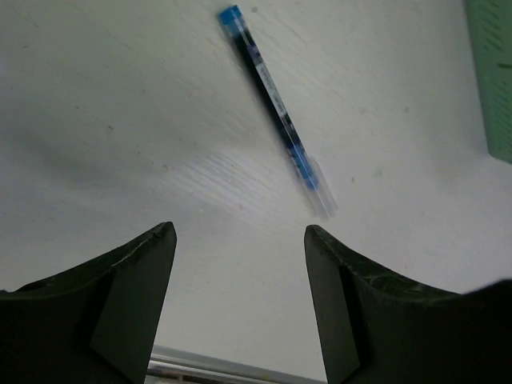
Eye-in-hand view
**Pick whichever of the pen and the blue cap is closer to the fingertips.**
the pen

